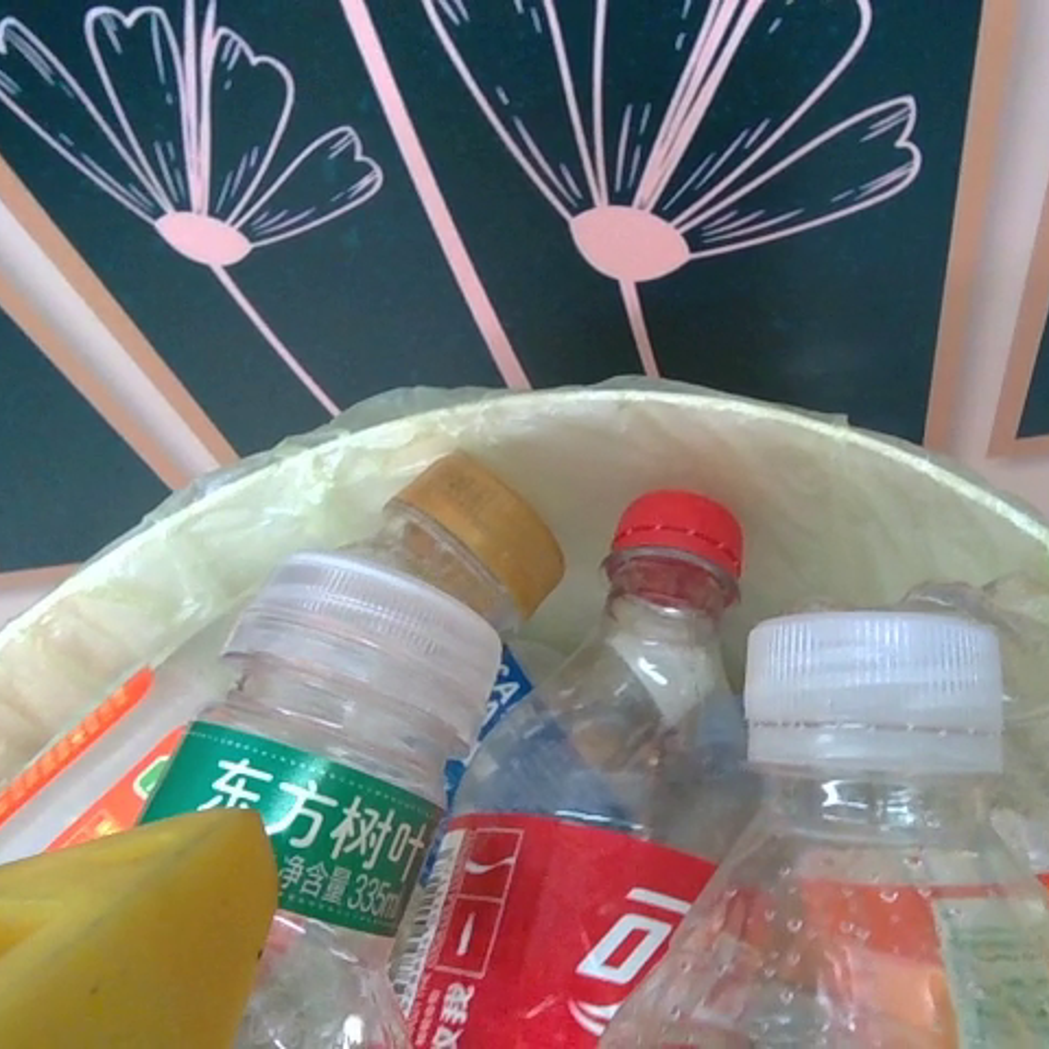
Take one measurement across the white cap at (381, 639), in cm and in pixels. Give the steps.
Physical size ~ 4.8 cm
Edge pixels: (261, 593), (493, 682)
Size in pixels = sqrt((493 - 261)**2 + (682 - 593)**2) = 248 px
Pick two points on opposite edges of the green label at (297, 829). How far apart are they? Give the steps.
Physical size ~ 4.5 cm
Edge pixels: (165, 776), (414, 877)
Size in pixels = sqrt((414 - 165)**2 + (877 - 776)**2) = 269 px
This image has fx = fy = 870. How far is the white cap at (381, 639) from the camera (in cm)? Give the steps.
Depth = focal length * physical size / size in pixels = 870 * 4.8 / 248 = 16.8 cm
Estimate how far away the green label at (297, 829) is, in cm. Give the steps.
Depth = focal length * physical size / size in pixels = 870 * 4.5 / 269 = 14.6 cm
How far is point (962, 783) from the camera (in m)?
0.134
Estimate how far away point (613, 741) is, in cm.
16.2
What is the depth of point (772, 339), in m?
0.346
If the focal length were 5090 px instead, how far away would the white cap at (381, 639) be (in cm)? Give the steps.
Depth = focal length * physical size / size in pixels = 5090 * 4.8 / 248 = 98.5 cm
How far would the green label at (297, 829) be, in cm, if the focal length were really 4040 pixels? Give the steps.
Depth = focal length * physical size / size in pixels = 4040 * 4.5 / 269 = 67.6 cm
